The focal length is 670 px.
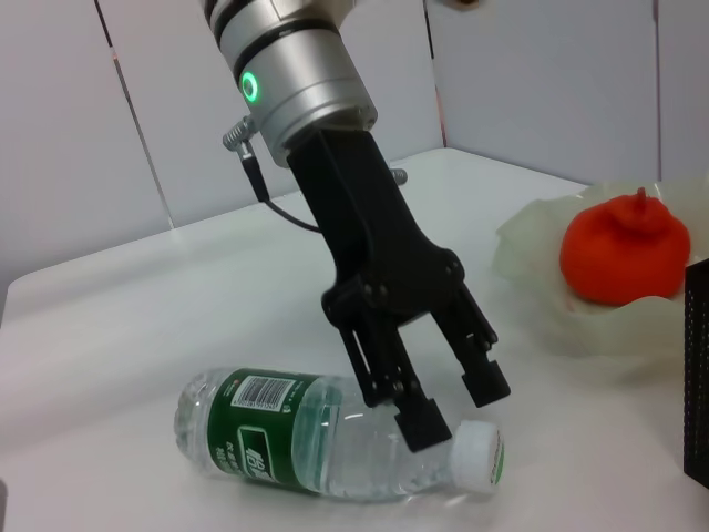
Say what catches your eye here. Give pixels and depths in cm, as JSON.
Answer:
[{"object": "white cap", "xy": [480, 454], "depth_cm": 31.8}]

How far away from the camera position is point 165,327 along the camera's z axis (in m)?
0.61

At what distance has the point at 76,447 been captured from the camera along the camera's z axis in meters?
0.46

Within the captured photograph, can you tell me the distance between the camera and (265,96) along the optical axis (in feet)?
1.07

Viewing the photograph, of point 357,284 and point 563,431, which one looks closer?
point 357,284

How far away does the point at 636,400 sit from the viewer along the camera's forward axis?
38.6 centimetres

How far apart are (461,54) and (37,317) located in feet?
1.92

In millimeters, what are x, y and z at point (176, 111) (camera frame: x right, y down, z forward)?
(-231, -194, 839)

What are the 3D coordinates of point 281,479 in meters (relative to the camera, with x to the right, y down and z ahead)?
(-0.042, 0.111, 0.352)

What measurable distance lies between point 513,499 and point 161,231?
66.8cm

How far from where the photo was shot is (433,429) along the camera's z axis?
29.1 centimetres

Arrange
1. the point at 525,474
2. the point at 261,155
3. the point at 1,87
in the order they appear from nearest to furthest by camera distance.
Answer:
1. the point at 525,474
2. the point at 1,87
3. the point at 261,155

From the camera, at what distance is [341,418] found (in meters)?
0.34

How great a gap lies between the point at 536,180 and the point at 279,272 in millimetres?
318

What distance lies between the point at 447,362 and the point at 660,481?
0.16 meters

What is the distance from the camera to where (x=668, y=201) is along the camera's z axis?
0.53 meters

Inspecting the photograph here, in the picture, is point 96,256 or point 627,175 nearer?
point 627,175

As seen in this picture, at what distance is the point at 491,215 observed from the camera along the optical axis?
27.53 inches
